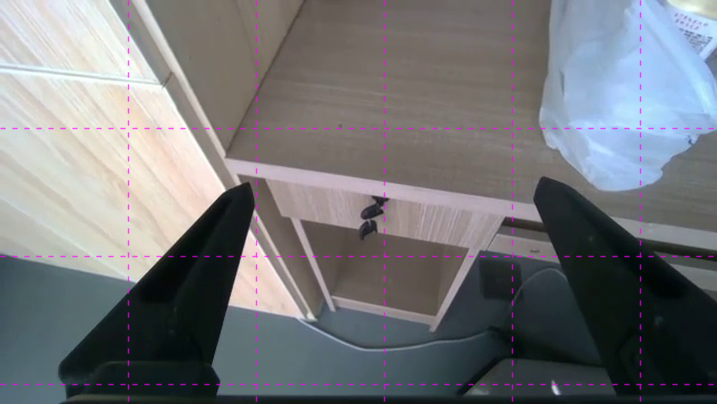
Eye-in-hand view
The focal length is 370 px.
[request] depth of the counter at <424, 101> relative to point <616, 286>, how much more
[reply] Roughly 35.9 cm
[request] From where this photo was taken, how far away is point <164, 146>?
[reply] Roughly 39.0 cm
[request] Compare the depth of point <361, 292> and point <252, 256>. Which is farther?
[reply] Point <361, 292>
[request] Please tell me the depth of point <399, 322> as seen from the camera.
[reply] Roughly 103.2 cm
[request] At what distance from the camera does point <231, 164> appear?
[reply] Roughly 42.1 cm
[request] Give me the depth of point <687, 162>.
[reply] Roughly 39.3 cm
